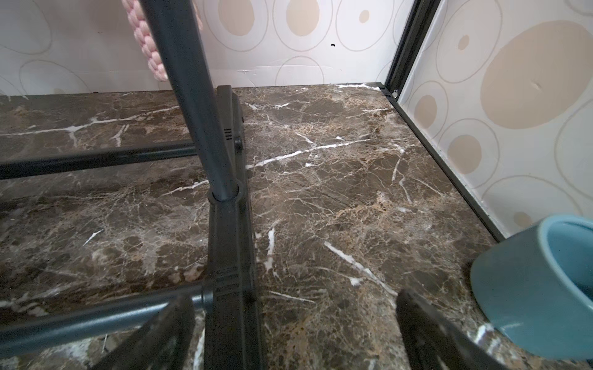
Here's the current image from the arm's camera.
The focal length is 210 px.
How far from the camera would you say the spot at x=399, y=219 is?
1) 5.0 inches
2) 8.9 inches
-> 2
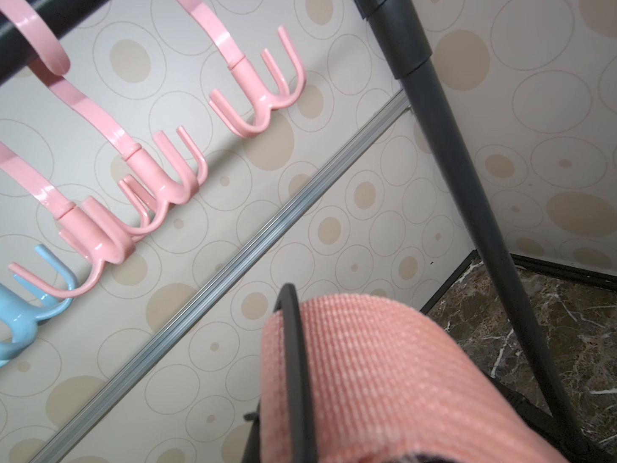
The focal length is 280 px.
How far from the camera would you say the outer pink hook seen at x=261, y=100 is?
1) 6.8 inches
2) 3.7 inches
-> 1
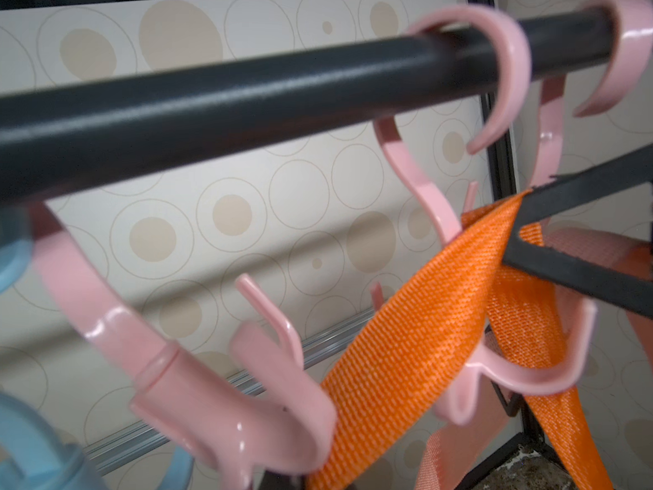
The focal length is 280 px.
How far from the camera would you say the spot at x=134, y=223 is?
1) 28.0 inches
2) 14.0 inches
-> 2
